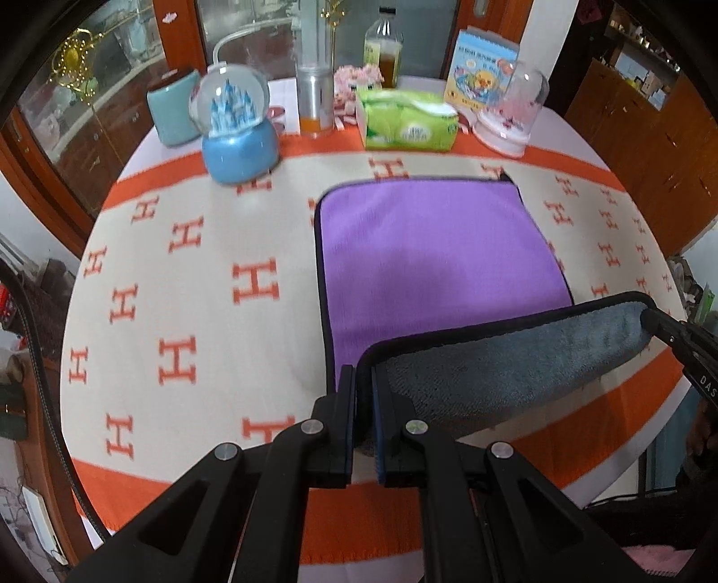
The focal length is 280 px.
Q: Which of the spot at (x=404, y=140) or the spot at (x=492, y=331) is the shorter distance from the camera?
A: spot at (x=492, y=331)
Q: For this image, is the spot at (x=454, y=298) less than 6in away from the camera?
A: No
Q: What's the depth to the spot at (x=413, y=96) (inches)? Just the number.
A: 12.3
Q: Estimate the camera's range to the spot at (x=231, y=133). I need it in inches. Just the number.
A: 9.8
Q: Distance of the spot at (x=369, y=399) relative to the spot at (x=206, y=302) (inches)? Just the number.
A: 8.2
